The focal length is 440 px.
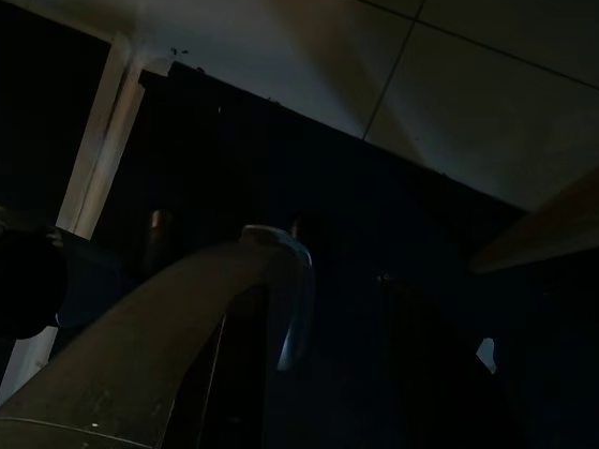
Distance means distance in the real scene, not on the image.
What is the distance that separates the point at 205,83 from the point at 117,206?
238 mm

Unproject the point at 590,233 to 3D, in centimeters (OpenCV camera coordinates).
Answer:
(17.7, 0.5, 26.6)

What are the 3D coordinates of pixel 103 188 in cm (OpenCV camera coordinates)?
(-31.3, -5.8, 67.8)

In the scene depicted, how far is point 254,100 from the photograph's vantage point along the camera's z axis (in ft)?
2.110

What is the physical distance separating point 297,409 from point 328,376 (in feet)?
0.234

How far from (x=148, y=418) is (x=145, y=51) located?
0.659 meters

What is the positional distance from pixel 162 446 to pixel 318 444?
659 millimetres

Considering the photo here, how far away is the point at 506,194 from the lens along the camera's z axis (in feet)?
2.006

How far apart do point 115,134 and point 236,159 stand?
20.0 centimetres

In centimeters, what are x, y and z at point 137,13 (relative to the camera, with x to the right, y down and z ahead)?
(-24.8, -32.4, 65.0)

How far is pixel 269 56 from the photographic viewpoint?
0.632m

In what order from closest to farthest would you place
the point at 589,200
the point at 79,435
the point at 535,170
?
the point at 79,435, the point at 589,200, the point at 535,170

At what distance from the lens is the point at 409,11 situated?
0.611 metres

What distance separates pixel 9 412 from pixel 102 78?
66.0 cm

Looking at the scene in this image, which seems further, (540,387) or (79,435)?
(540,387)

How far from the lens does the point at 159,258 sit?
0.647 meters

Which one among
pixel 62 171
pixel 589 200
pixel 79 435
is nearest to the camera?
pixel 79 435

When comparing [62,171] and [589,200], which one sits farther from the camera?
[62,171]

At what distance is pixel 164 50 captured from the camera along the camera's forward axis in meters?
0.649

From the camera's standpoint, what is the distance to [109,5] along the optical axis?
65.4 centimetres

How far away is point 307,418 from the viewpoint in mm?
653

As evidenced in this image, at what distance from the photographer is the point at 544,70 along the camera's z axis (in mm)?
599
